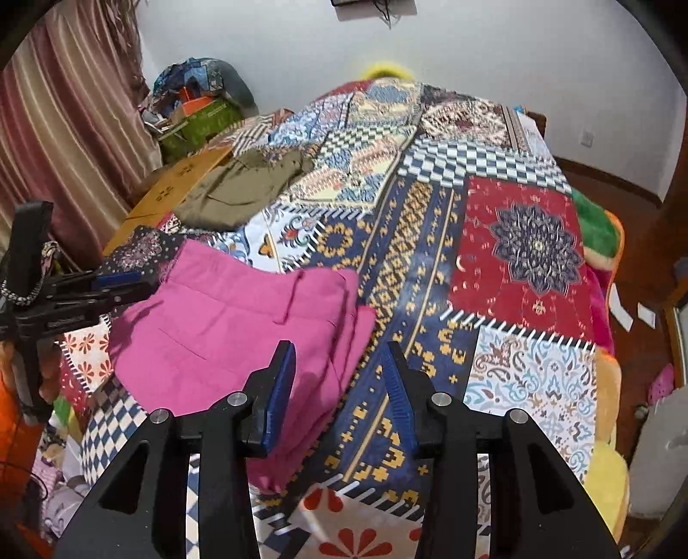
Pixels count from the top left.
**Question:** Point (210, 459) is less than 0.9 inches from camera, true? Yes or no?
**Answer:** No.

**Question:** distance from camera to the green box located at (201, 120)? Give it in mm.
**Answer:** 1199 millimetres, roughly.

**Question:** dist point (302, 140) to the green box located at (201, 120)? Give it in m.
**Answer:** I'd say 1.152 metres.

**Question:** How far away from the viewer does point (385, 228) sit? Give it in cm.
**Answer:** Approximately 27.1 centimetres.

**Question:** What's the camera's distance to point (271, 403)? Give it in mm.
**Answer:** The camera is 77 millimetres from point (271, 403).

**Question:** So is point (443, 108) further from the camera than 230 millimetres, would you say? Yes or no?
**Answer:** Yes.

